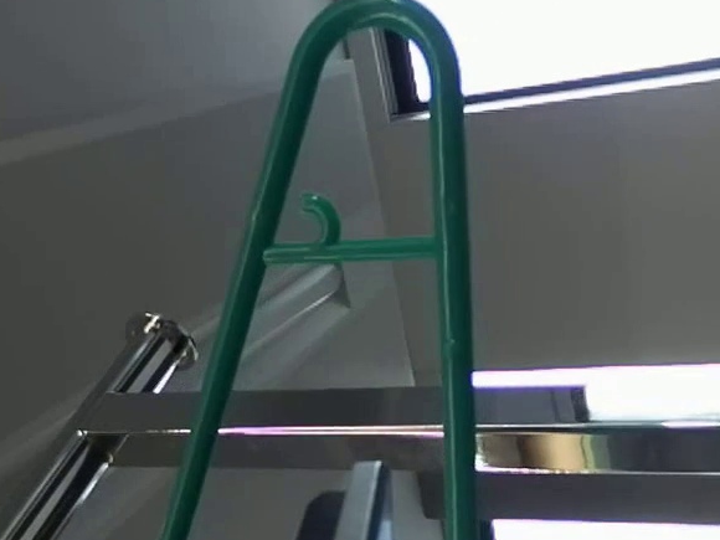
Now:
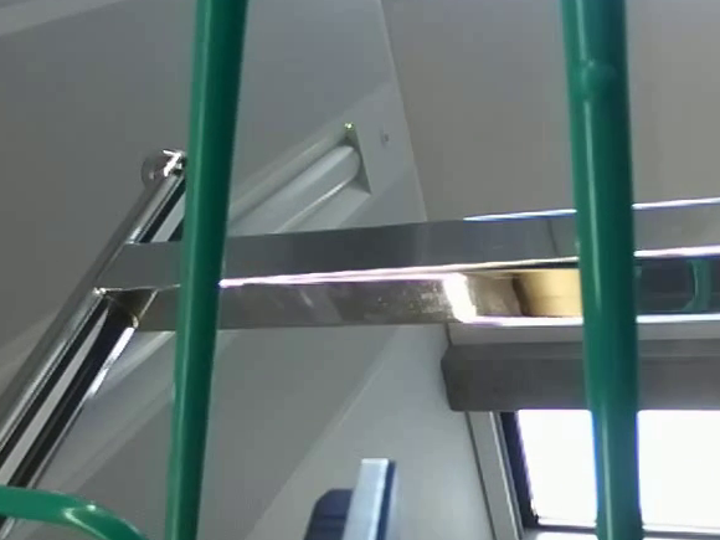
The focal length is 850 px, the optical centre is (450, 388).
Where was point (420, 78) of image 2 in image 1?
[403, 199]
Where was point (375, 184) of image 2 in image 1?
[355, 299]
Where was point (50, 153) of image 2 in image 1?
[44, 269]
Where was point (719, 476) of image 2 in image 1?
out of view
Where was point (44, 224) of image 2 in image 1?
[32, 335]
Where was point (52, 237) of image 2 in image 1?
[40, 348]
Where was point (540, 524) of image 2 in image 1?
out of view
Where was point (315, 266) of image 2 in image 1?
[260, 422]
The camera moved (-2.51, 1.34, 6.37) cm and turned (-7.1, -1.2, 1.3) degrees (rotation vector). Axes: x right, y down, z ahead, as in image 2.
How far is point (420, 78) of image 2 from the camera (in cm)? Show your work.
In image 1: (403, 199)
Lens distortion: small
Corrected for the turn = (403, 199) rotated by (7.1, 1.2, -1.3) degrees = (414, 86)
Shift in y = 86 - 78 = 8 px, too small to triangulate
Estimated depth ~ 348.0 cm
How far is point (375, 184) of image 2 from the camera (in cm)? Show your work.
In image 1: (355, 299)
Lens distortion: small
Corrected for the turn = (355, 299) rotated by (7.1, 1.2, -1.3) degrees = (368, 193)
Shift in y = 193 - 184 = 9 px, too small to triangulate
Estimated depth ~ 243.7 cm
